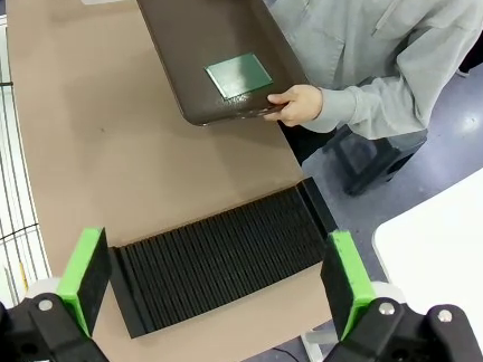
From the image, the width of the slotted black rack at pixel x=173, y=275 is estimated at 176mm.
